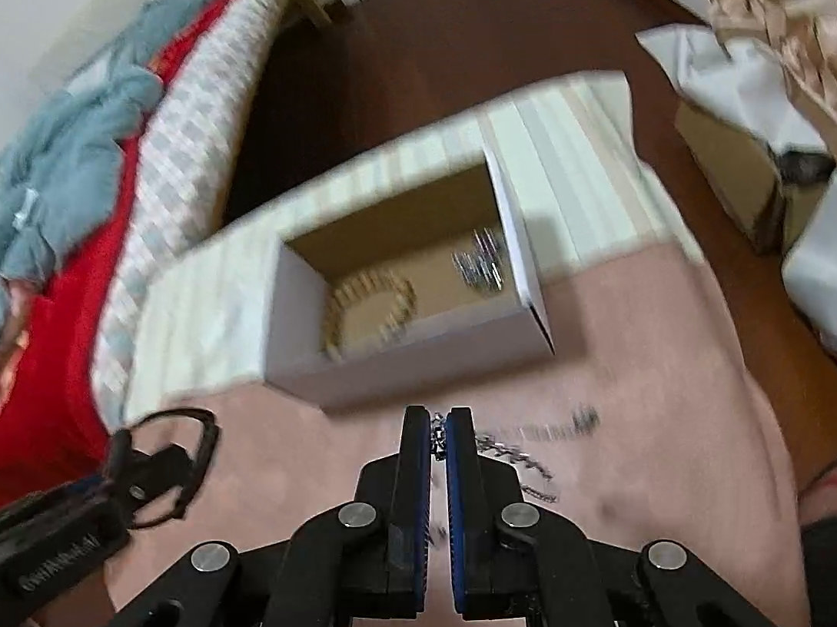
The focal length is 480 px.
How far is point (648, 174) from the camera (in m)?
0.36
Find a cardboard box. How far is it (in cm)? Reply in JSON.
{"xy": [459, 333], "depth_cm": 26.2}
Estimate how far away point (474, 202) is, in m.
0.34
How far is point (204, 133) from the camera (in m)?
0.76
